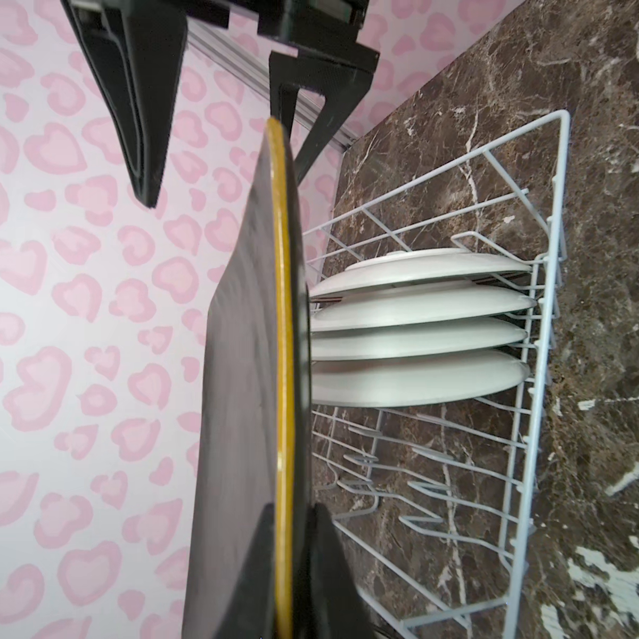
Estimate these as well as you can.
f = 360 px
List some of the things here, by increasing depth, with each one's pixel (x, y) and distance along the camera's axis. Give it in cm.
white plate: [433, 379]; 22.4 cm
white plate: [470, 334]; 23.2 cm
white plate: [443, 301]; 23.7 cm
white plate: [428, 265]; 25.0 cm

